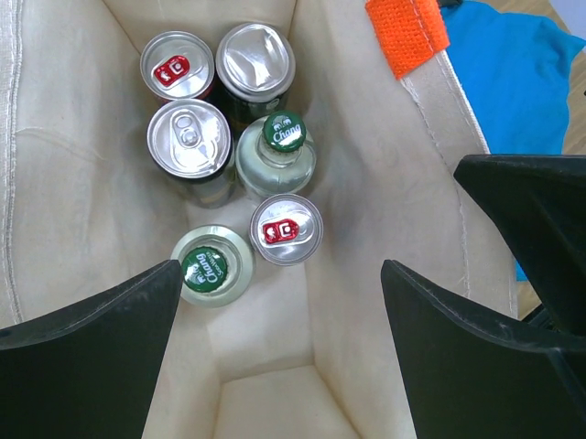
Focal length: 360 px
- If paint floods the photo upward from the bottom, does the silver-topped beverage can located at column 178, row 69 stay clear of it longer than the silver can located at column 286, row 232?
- Yes.
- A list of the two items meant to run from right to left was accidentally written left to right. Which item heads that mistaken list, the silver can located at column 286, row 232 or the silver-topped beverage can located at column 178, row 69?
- The silver-topped beverage can.
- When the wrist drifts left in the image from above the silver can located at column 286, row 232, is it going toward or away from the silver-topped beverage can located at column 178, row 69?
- Toward.
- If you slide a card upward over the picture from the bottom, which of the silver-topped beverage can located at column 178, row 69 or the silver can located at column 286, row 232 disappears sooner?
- The silver can.
